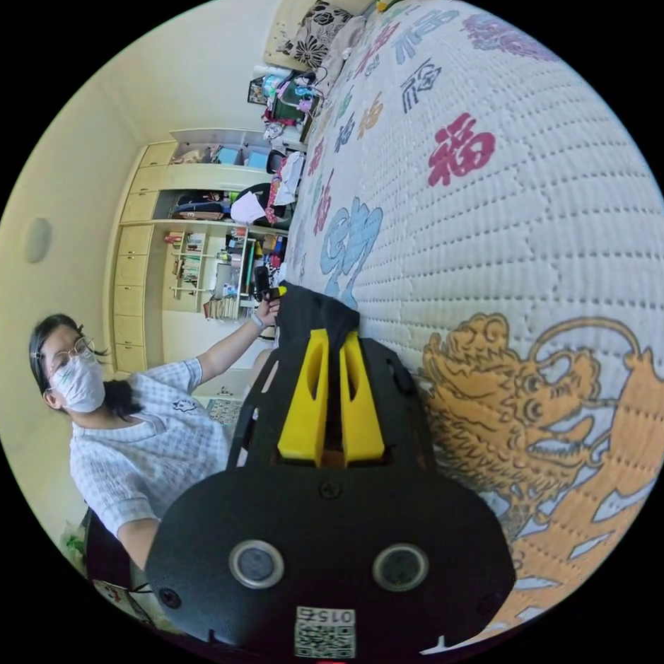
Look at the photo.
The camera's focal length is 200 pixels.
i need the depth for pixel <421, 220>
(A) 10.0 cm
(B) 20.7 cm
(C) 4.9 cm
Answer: A
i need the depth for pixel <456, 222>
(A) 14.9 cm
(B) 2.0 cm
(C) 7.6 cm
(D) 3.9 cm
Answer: C
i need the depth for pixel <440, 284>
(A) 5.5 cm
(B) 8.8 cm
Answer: B
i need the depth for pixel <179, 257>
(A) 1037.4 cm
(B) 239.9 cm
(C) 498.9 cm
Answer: B
